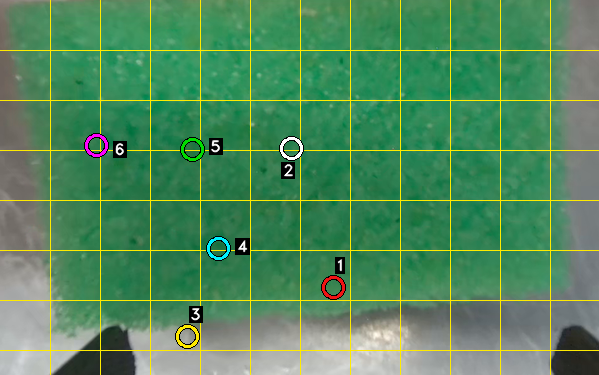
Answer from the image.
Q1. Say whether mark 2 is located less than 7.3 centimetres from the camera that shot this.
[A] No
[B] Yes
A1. A

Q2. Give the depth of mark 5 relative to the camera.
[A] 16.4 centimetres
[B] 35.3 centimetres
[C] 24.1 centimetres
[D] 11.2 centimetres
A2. D

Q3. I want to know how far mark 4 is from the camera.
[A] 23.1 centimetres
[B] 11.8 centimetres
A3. B

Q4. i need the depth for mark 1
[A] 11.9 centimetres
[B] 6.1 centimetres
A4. A

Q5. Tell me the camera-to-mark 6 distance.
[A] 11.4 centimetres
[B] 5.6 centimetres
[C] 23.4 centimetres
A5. A

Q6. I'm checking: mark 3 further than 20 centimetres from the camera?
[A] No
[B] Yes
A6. A

